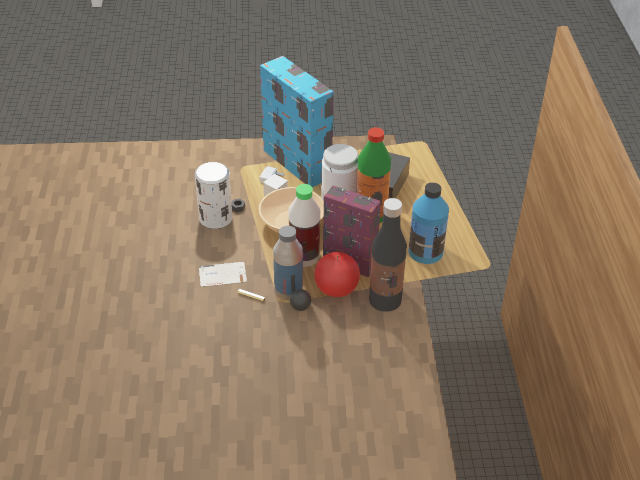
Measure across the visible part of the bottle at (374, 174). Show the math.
True size ≈ 6.1 cm
Endpoints: (357, 173), (389, 176)
Size in pixels = √((389 - 357)² + (176 - 173)²) = 32 px
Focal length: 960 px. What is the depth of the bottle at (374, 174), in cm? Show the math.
Depth = focal length · true size / size in pixels = 960 · 6.1 / 32 = 183.0 cm
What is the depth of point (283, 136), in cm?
198.3
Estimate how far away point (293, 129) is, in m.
1.938
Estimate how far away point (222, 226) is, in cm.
188.8
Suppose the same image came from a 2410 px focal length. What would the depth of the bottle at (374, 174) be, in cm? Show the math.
Depth = focal length · true size / size in pixels = 2410 · 6.1 / 32 = 459.4 cm
